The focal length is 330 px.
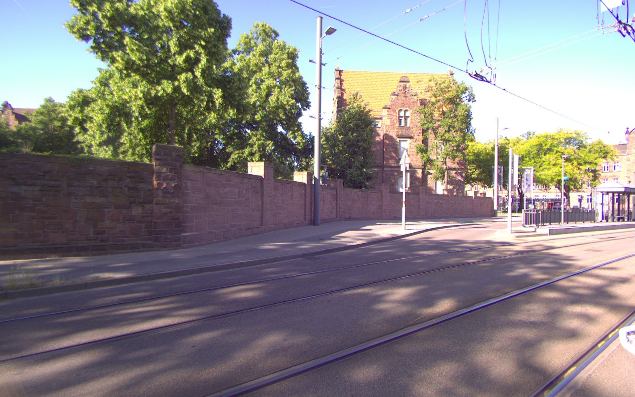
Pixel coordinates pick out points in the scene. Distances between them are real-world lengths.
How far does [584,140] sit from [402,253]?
5473 centimetres

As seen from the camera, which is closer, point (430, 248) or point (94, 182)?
point (94, 182)

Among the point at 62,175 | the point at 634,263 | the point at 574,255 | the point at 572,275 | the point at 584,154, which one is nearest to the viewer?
the point at 572,275

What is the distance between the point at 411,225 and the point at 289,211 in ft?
23.9

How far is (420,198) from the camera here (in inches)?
1088

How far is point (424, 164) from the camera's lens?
133 feet

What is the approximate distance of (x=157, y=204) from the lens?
346 inches

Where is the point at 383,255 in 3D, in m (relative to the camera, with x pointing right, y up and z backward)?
(1.80, -1.48, -9.18)

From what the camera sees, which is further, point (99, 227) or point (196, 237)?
point (196, 237)

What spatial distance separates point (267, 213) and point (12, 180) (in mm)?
7734

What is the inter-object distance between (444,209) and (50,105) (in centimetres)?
7157

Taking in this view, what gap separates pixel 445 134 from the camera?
36872 mm

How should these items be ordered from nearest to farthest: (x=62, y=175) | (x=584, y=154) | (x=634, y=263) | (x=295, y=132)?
(x=62, y=175), (x=634, y=263), (x=295, y=132), (x=584, y=154)

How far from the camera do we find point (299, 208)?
53.1ft

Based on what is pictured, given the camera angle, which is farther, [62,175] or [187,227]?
[187,227]

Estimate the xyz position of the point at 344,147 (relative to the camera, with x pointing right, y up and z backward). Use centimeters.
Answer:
(194, 414, -2606)

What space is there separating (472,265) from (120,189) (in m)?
9.04

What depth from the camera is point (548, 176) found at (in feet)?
153

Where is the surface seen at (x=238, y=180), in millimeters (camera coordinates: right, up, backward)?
(-2884, 705, -11593)

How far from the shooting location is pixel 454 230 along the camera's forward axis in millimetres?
16503

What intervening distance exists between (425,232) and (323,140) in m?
13.9

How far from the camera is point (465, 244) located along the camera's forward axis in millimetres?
11694

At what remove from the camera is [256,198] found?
12.7 m
